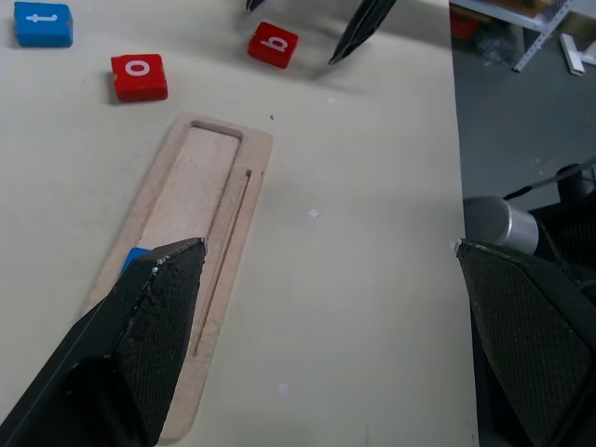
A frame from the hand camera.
Can you tell me which is farther away, the spot at (214,145) or the spot at (128,232)? Answer in JSON.
Answer:
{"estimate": "spot at (214,145)"}
In terms of distance to the camera, which is greater: the spot at (164,86) or the spot at (537,275)? Answer in JSON.
Answer:
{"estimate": "spot at (164,86)"}
Find the distance between the spot at (144,346) and the camera. (in cm) Answer in JSON.
Answer:
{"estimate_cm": 6.6}
The spot at (144,346) and the spot at (128,232): distance in cm? Answer in JSON.
Answer:
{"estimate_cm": 13.3}
how far away is the spot at (267,378) from the camera in this shot
(in cm) Answer in JSON.
Answer:
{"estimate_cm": 16.4}
